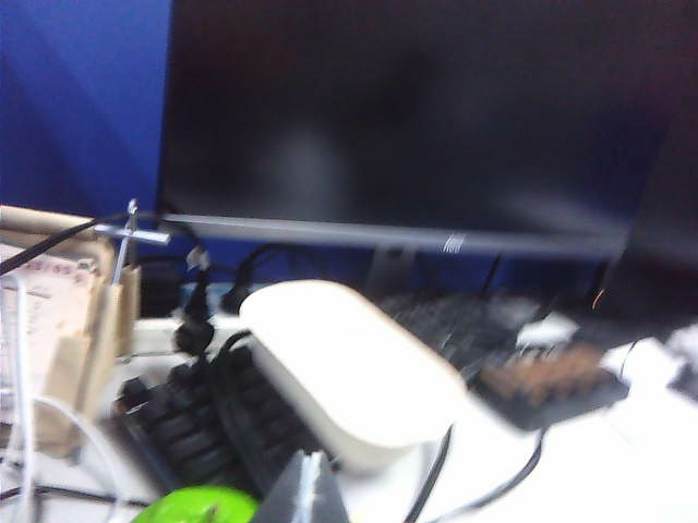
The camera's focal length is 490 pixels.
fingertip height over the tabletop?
8.5 inches
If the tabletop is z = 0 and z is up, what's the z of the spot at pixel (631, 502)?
0.0 inches
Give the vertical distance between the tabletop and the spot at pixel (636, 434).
0.0 inches
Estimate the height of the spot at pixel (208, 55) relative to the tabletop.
10.5 inches
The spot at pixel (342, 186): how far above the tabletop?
7.1 inches
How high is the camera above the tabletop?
11.3 inches
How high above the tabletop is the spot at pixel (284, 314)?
3.5 inches
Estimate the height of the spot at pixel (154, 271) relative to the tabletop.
2.7 inches
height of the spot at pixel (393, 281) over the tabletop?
1.7 inches
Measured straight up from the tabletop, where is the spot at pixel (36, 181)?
4.6 inches
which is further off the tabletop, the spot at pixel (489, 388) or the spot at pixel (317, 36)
the spot at pixel (317, 36)
